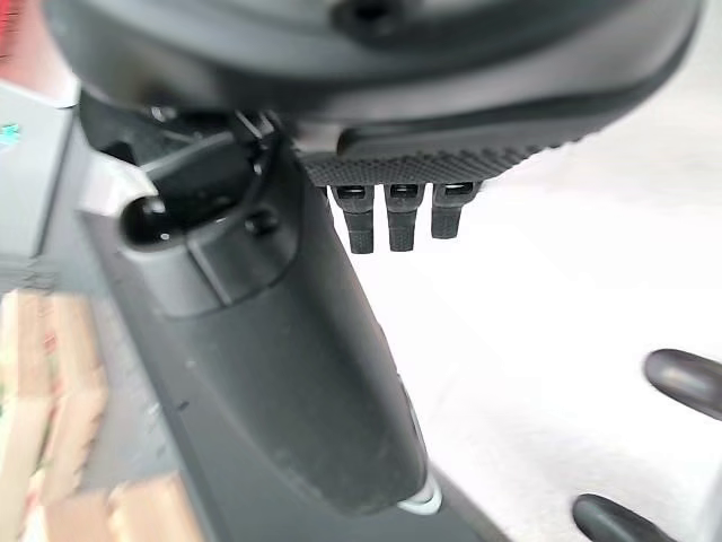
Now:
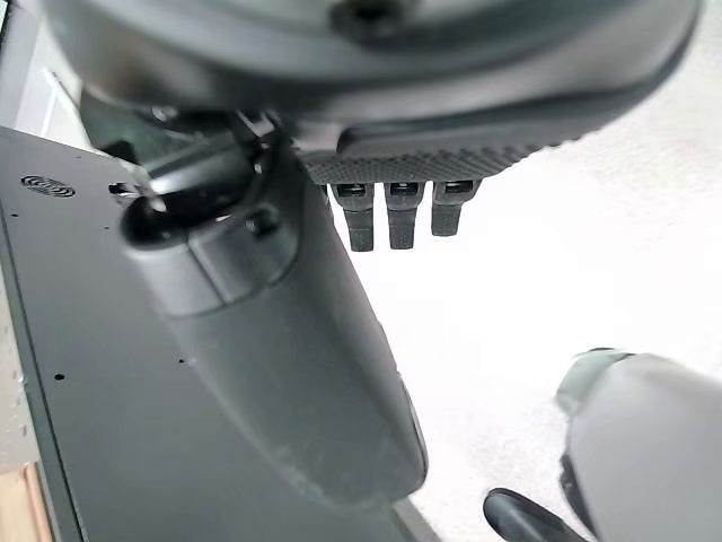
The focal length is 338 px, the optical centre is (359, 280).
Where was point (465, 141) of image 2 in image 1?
on the gripper
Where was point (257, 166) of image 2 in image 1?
on the gripper
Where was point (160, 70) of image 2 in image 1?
on the gripper
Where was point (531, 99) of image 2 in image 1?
on the gripper
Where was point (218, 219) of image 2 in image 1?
on the gripper
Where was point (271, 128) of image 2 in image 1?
on the gripper
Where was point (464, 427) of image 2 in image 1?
[531, 434]
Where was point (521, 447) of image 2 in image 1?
[590, 446]
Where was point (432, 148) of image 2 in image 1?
on the gripper
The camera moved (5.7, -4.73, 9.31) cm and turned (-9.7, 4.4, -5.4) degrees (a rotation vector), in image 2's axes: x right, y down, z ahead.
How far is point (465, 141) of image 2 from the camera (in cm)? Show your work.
Match in image 1: it moves with the camera, so can't triangulate
Depth ≈ 7.2 cm
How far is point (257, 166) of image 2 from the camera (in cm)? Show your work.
Match in image 1: it moves with the camera, so can't triangulate
Depth ≈ 5.7 cm
